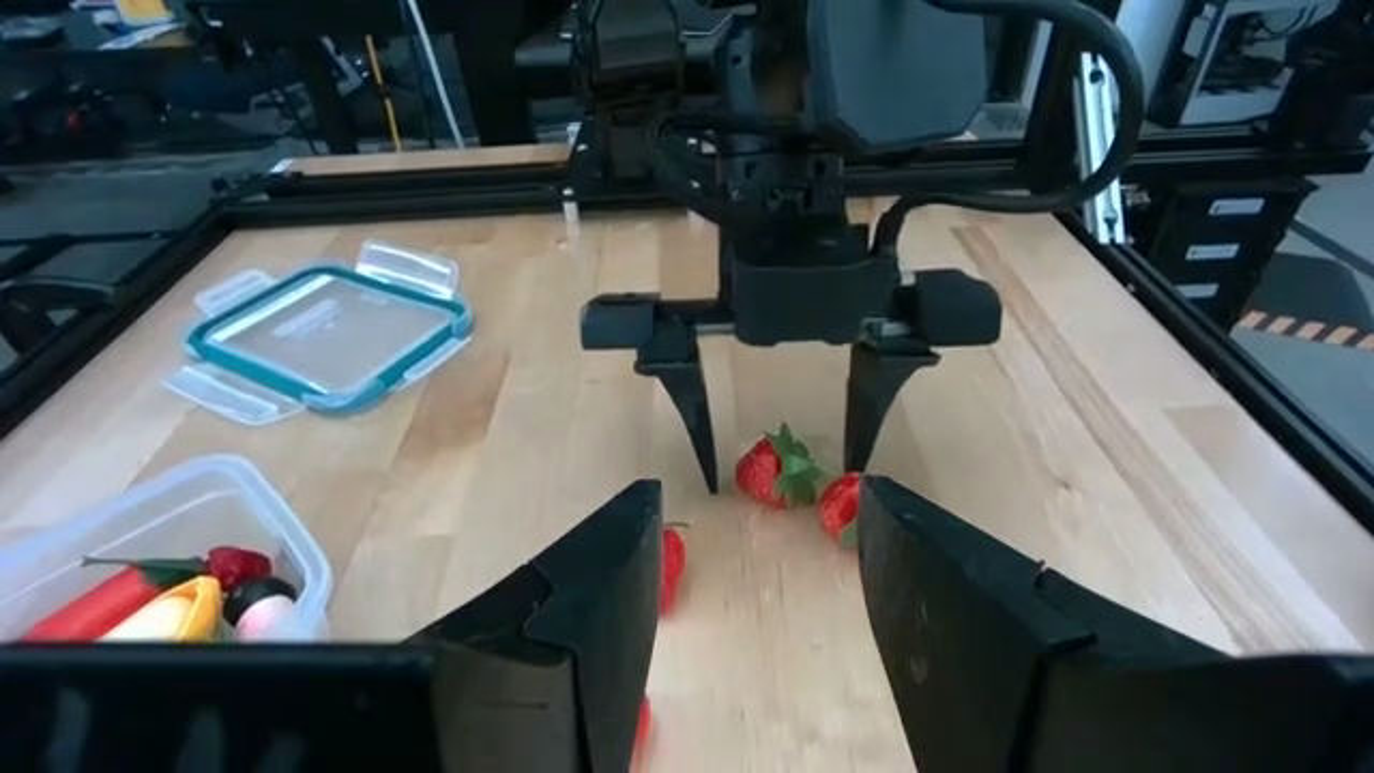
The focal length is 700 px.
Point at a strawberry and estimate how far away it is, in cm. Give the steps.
Pixel: (776, 471)
Edges: (754, 447), (805, 503)
Size in the image = √((805 - 754)² + (503 - 447)²) = 76 px
True size ≈ 3.6 cm
Distance from the camera = focal length · true size / size in the image = 700 · 3.6 / 76 = 33.2 cm
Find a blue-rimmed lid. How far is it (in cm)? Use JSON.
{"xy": [335, 336], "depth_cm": 46.3}
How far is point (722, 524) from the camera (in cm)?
33.2
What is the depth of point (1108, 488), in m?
0.340
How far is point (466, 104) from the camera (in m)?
0.894
